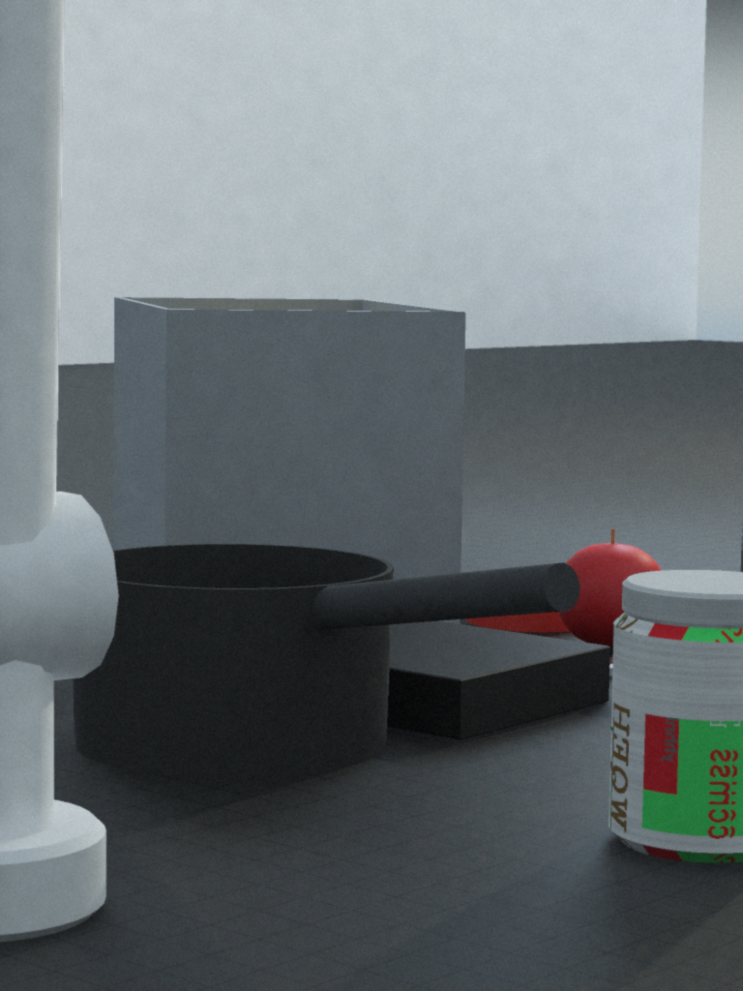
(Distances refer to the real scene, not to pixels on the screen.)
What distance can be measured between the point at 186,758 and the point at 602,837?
22.3 centimetres

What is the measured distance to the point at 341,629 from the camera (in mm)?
1148

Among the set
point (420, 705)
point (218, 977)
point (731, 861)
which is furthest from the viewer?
point (420, 705)

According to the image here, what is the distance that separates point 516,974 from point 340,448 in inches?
27.91

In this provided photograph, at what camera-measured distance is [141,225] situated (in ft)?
16.195

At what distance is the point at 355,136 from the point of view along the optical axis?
17.800 ft

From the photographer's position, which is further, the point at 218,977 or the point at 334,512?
the point at 334,512

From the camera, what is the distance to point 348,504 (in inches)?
59.70

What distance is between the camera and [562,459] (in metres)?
2.849

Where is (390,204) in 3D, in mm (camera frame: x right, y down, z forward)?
(46, -704, 5540)

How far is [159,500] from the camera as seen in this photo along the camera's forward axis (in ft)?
4.985

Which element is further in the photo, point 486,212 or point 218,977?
point 486,212

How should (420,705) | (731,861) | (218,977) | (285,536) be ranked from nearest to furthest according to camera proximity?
1. (218,977)
2. (731,861)
3. (420,705)
4. (285,536)

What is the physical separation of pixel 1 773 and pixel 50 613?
6.5cm

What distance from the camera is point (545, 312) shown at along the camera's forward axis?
6.040 metres

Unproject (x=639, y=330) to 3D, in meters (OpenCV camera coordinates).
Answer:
(0.748, -0.460, 6.374)

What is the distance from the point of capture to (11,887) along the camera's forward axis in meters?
0.860

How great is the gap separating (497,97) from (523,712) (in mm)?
4688

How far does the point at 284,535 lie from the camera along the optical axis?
4.951 feet

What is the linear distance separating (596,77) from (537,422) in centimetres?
289.5

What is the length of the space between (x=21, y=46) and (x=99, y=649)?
0.232m

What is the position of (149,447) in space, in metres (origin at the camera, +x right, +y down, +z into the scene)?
(-0.152, -0.033, 1.566)
